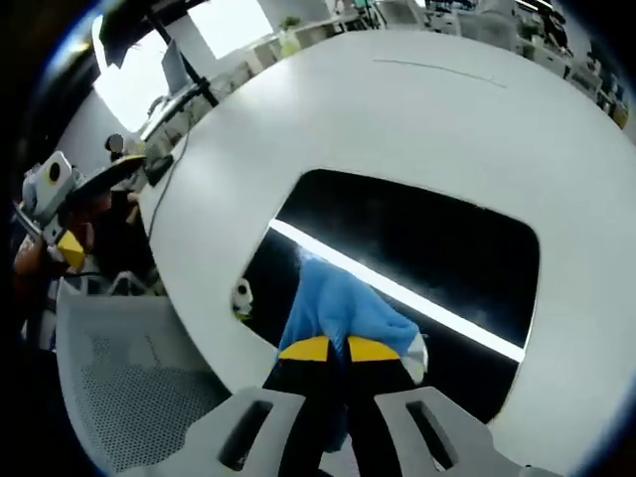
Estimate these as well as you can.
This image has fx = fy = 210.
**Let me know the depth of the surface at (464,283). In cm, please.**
11.9 cm from the camera.

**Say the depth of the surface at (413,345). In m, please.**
It's roughly 0.108 m from the lens.

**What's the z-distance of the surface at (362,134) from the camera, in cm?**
About 21.6 cm.

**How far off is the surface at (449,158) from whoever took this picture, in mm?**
169 mm.

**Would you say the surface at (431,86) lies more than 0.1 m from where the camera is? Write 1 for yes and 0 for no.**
1

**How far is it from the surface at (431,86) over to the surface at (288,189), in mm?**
About 286 mm, straight-line.

